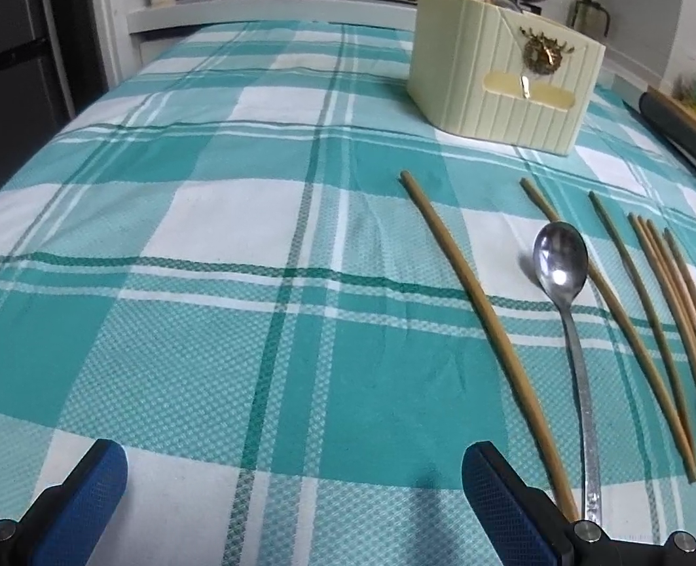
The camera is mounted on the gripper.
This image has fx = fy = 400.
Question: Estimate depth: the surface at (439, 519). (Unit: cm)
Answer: Somewhere near 11cm.

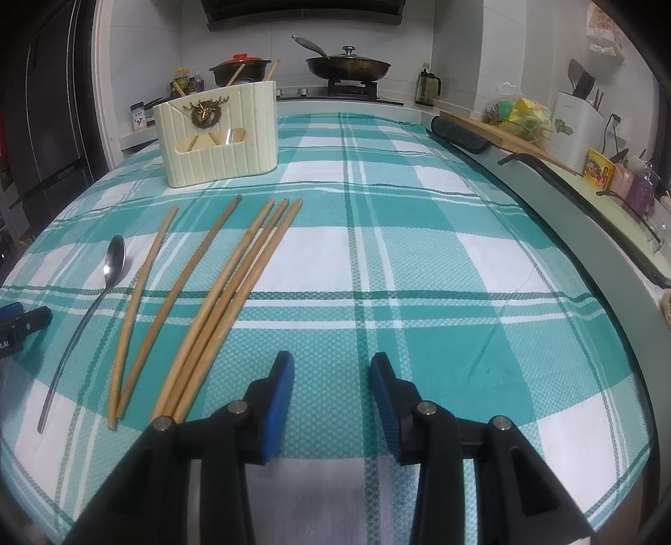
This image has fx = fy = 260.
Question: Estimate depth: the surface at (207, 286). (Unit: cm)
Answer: Somewhere near 16cm.

